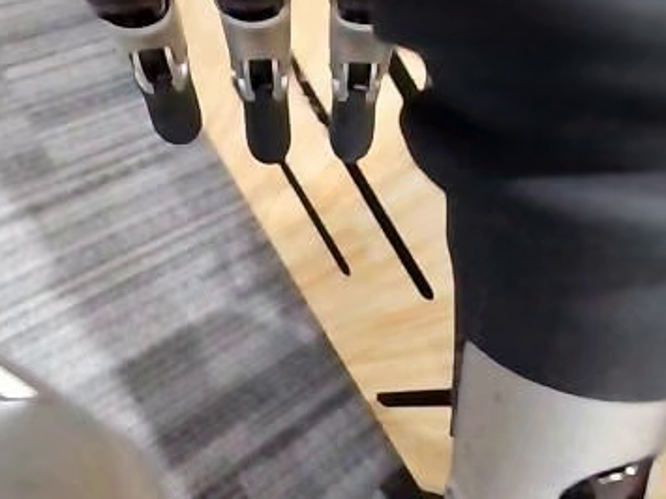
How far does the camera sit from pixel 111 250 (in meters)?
0.60

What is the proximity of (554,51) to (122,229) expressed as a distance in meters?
0.61

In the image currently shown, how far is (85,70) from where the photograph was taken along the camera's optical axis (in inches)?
25.69

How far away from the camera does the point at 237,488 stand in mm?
570

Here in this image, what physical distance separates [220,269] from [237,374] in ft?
0.39

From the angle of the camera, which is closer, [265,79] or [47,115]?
[265,79]

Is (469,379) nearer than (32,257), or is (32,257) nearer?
(469,379)

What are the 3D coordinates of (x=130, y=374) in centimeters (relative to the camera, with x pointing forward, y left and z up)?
(56.5, 20.7, -12.7)

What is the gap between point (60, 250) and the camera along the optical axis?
578 mm

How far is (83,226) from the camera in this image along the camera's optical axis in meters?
0.59

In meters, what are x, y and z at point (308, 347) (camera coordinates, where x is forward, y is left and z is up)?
(0.648, 0.029, -0.115)

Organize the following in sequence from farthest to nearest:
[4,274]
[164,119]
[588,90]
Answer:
[4,274], [164,119], [588,90]

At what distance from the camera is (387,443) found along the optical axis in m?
0.65

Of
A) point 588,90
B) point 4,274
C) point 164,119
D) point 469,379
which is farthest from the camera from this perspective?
point 4,274

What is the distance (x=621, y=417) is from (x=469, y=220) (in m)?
0.04

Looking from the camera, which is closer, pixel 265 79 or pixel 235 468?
pixel 265 79

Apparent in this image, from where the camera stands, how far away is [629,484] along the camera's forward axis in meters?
0.09

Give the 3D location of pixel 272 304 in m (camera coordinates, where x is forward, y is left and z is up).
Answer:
(0.645, 0.070, -0.064)

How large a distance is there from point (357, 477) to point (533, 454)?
0.58 metres

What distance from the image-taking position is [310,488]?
23.63 inches

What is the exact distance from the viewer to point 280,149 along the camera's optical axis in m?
0.20

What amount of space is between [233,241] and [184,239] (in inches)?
2.16

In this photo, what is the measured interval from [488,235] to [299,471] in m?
0.59
